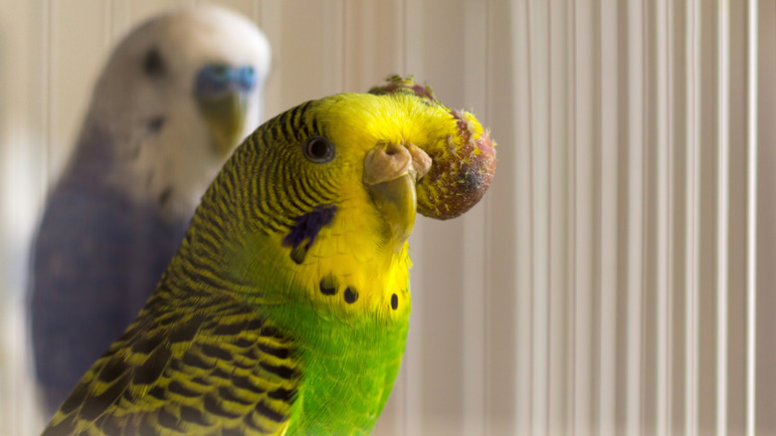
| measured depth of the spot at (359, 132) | 13 centimeters |
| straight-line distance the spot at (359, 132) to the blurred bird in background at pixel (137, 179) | 5 centimeters |
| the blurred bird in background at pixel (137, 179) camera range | 15 centimeters |
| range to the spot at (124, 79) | 15 centimeters |
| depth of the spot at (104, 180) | 15 centimeters |
